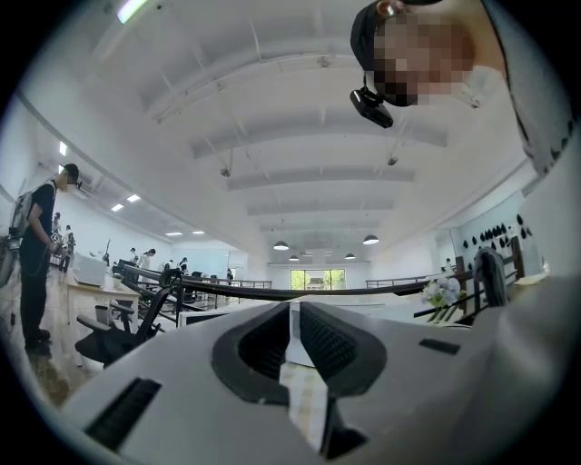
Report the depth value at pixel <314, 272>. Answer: 727 cm
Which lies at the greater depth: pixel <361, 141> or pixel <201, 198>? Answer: Pixel <201, 198>
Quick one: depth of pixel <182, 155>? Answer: 242 cm
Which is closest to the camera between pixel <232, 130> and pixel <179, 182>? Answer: Pixel <232, 130>
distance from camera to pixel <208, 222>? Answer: 356 cm
